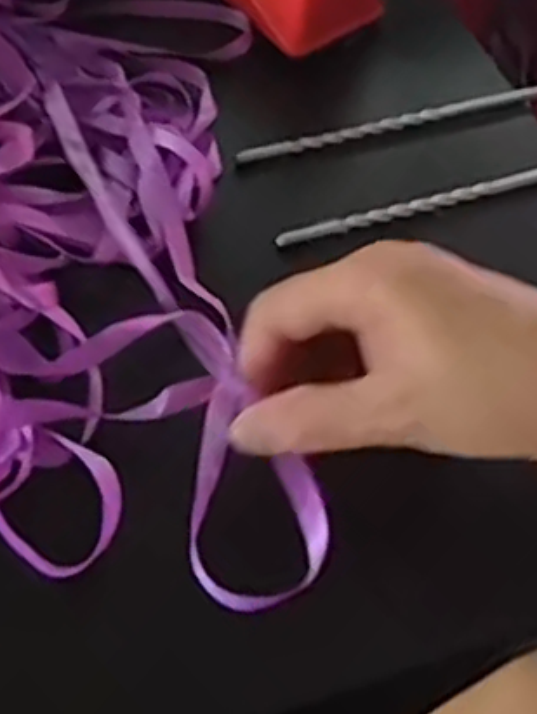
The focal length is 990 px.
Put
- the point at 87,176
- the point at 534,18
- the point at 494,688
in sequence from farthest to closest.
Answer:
the point at 534,18, the point at 87,176, the point at 494,688

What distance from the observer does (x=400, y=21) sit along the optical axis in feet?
1.64

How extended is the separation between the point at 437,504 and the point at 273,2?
25.1 cm

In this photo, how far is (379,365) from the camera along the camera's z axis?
0.32 m

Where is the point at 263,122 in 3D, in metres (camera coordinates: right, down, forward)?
(-0.002, -0.117, 0.492)

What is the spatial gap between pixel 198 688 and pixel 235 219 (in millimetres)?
196

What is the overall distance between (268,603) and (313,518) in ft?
0.10

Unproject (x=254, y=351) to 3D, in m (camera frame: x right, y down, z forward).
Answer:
(-0.005, -0.002, 0.336)

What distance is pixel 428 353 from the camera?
30.9 cm

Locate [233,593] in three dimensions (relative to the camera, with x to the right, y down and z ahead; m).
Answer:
(-0.012, 0.076, 0.345)

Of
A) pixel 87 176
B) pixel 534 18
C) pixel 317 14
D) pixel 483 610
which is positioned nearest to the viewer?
pixel 483 610

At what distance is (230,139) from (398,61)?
0.321ft

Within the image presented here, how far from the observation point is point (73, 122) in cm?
43.2

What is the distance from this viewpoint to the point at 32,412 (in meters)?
0.36

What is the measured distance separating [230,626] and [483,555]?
87 millimetres

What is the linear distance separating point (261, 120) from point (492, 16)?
1.627 feet

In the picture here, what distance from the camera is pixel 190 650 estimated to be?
336 mm

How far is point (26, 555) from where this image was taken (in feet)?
1.13

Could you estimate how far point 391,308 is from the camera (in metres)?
0.32

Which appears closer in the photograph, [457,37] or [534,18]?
[457,37]

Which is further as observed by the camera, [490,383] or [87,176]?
[87,176]

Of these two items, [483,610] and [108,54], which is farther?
[108,54]

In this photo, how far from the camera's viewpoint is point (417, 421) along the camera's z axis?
0.31 m
